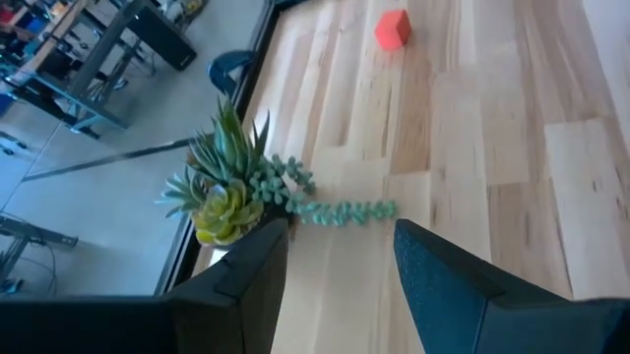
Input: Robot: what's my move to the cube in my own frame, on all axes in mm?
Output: 77 mm to the right, then 93 mm up, then 313 mm forward
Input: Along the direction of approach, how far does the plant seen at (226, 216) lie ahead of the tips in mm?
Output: about 157 mm
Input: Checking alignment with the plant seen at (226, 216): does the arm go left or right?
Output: left
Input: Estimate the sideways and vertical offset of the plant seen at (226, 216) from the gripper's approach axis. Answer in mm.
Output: 90 mm to the left, then 72 mm down
